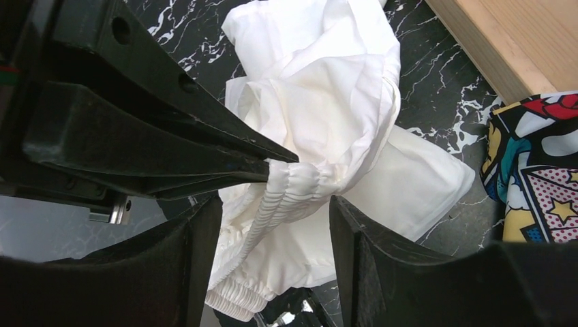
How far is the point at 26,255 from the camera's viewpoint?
0.563 m

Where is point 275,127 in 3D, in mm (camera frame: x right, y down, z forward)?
(-11, -32, 241)

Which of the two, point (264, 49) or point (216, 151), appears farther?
point (264, 49)

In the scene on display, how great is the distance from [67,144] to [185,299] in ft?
0.187

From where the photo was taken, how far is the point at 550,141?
25.2 centimetres

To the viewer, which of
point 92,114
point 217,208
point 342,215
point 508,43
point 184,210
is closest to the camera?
point 92,114

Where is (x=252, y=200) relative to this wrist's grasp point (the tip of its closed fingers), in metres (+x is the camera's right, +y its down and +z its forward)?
(-0.017, 0.005, 0.048)

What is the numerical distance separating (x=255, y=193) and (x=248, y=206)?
14mm

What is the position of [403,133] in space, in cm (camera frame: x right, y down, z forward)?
(12.8, -3.7, 33.1)

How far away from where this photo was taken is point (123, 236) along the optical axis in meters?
0.475

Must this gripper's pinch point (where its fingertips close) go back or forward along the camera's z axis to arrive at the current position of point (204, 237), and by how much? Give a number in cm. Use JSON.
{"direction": "back", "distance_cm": 3.3}

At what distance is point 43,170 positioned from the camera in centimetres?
8.6

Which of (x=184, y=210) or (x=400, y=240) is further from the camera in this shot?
(x=184, y=210)

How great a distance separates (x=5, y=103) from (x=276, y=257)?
260 millimetres

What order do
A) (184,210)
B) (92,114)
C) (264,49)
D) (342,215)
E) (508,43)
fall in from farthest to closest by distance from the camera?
(184,210) > (264,49) > (508,43) > (342,215) > (92,114)

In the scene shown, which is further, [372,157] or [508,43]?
[508,43]

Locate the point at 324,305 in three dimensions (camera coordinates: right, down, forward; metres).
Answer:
(0.040, 0.160, 0.339)

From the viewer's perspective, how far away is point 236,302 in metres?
0.246

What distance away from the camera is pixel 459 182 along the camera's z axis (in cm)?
28.8

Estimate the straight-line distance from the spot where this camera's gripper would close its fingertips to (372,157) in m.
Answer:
0.074

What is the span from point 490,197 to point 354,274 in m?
0.272

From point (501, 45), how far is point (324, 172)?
232mm

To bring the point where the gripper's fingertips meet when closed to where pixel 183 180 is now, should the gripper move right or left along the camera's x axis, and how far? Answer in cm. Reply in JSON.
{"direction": "left", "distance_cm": 4.5}

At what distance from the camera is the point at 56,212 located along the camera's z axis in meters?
0.552

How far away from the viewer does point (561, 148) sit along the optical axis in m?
0.246

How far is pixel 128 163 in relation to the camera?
96 millimetres

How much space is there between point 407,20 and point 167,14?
0.411 m
